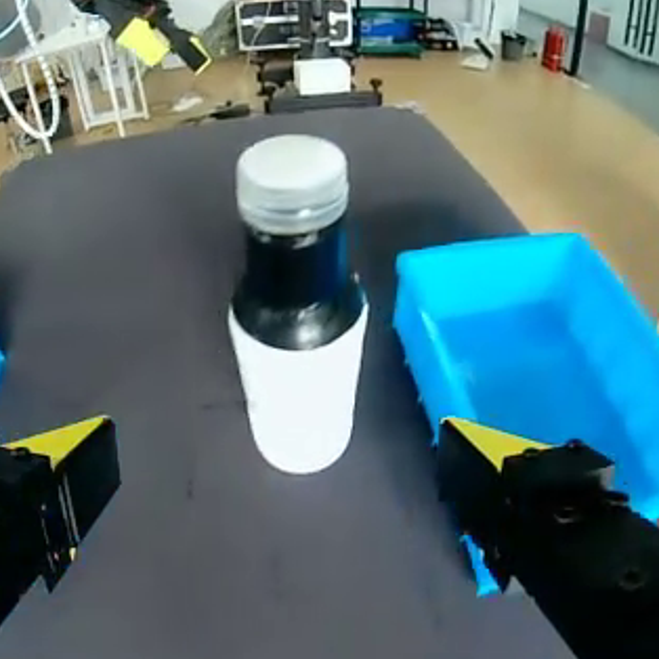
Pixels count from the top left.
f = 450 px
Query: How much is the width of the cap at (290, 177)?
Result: 3.8 centimetres
